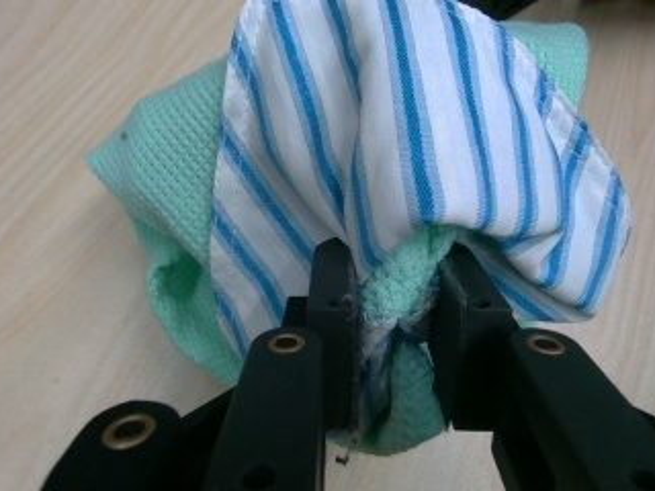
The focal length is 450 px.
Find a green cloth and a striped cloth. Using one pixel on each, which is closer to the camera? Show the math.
Green cloth: at (152, 162), depth ≈ 10.6 cm
Striped cloth: at (402, 129), depth ≈ 8.0 cm
Compare the depths: 8.0 < 10.6
Answer: striped cloth
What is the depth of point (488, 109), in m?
0.084
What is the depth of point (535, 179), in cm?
8.5
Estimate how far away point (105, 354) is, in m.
0.151
